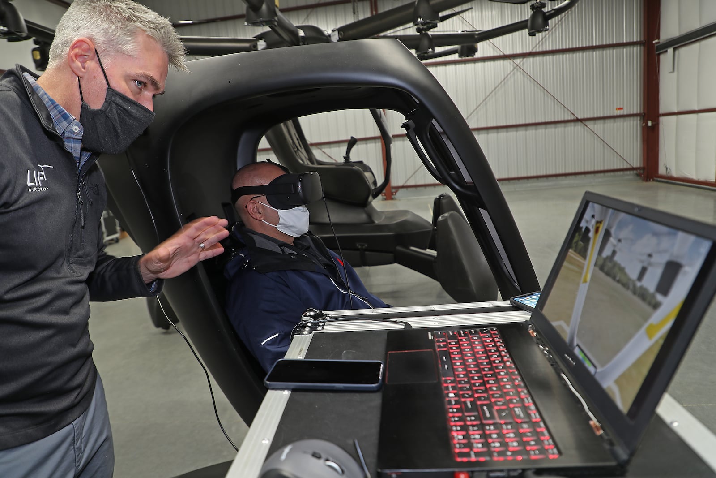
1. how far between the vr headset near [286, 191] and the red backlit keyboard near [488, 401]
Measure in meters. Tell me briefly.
About 1.0 m, straight-line.
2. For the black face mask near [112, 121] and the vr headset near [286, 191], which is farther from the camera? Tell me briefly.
The vr headset is further away.
